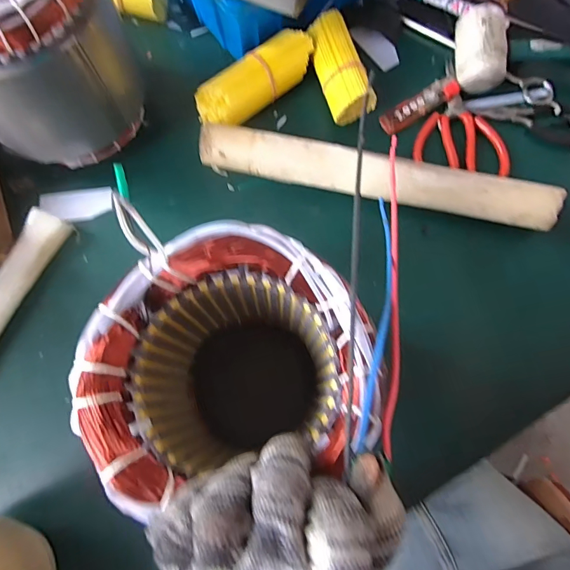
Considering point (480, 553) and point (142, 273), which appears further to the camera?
point (480, 553)

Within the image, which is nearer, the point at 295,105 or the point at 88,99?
the point at 88,99

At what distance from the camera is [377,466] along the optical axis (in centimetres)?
15.7

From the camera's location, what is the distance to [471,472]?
19.47 inches

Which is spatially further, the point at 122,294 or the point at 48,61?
the point at 48,61

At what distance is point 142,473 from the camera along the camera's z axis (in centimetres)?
17.7

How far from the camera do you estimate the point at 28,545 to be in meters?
0.28

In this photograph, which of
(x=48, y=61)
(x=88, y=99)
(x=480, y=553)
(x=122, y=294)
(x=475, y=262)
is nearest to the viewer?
(x=122, y=294)

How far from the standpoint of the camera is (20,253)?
1.192 feet

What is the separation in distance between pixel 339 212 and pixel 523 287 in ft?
0.64

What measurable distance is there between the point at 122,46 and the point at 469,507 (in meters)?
0.61

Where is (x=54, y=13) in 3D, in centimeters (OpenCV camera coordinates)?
(-16.6, -19.6, 29.2)

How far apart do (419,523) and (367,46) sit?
55.0 centimetres

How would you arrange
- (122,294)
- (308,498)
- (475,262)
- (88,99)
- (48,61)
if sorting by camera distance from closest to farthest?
(308,498)
(122,294)
(48,61)
(88,99)
(475,262)

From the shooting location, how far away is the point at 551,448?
0.99 m

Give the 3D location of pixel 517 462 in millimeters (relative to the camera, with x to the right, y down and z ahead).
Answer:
(595, 454, 991)

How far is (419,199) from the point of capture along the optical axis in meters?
0.37

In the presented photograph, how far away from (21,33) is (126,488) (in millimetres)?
308

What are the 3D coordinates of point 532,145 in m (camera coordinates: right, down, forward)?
(0.264, -0.149, 0.415)

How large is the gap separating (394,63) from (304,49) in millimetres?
109

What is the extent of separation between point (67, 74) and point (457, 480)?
23.09 inches

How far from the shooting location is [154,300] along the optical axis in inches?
8.53

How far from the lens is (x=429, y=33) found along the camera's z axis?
43.9cm
